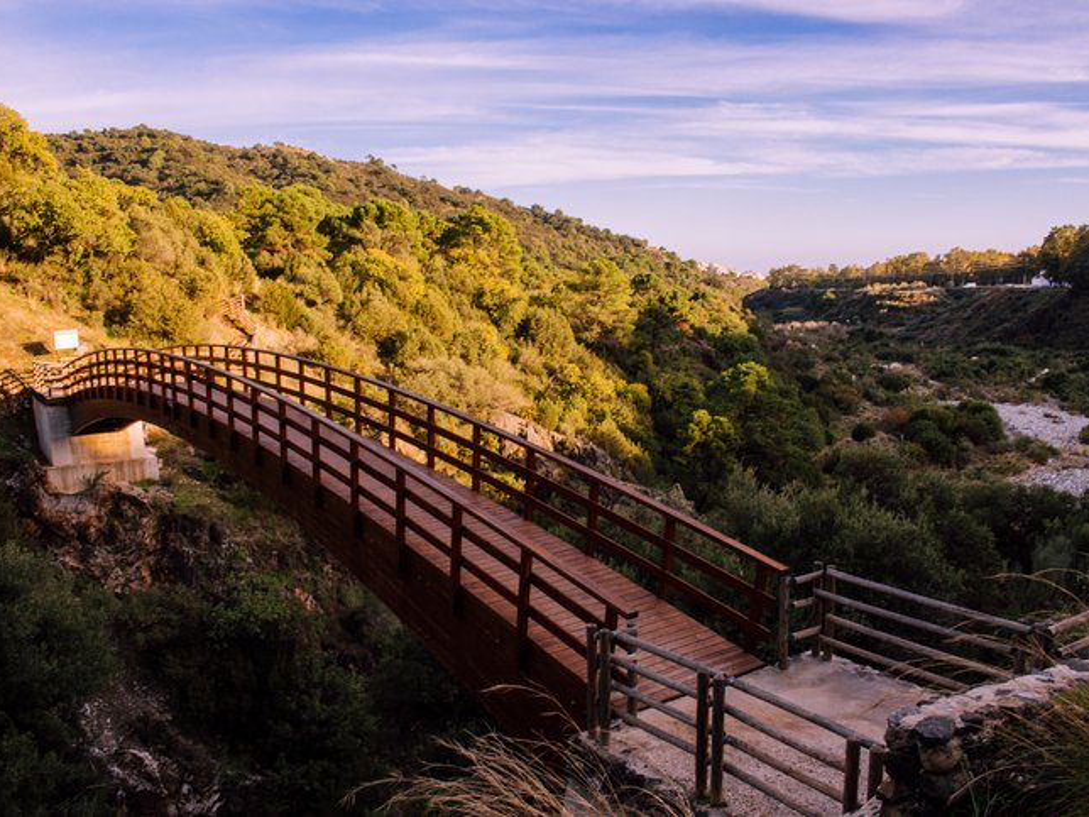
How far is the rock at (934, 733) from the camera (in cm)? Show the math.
Opposite edges: (912, 731), (956, 731)
Physical size ≈ 20.6 cm
Size in pixels = 956 - 912 = 44 px
Focal length ≈ 770 px
Depth = focal length · physical size / size in pixels = 770 · 20.6 / 44 = 360.5 cm
